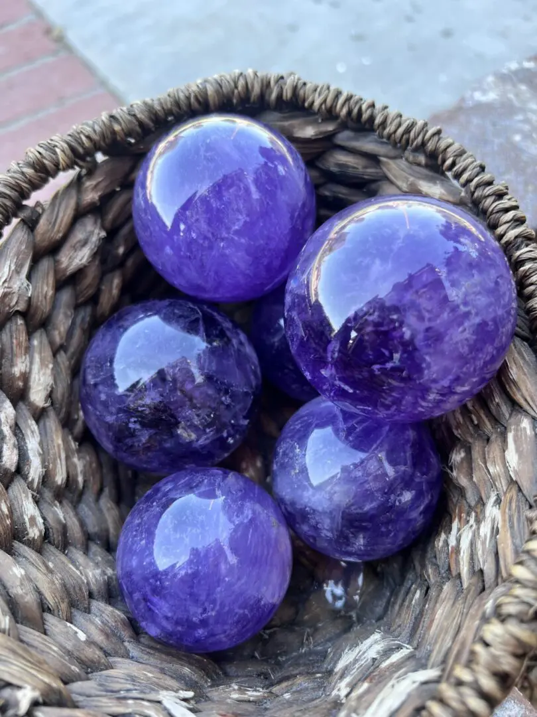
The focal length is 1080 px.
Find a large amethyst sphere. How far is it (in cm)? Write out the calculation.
Position in the image: (401, 307)
Edge pixels: (289, 344), (510, 273)
Span in pixels = sqrt((510 - 289)^2 + (344 - 273)^2) = 232 px
Physical span: about 6.5 cm
Distance = focal length * physical span / span in pixels = 1080 * 6.5 / 232 = 30.3 cm
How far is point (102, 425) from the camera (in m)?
0.350
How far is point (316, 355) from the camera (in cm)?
31.1
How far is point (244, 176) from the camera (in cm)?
33.9
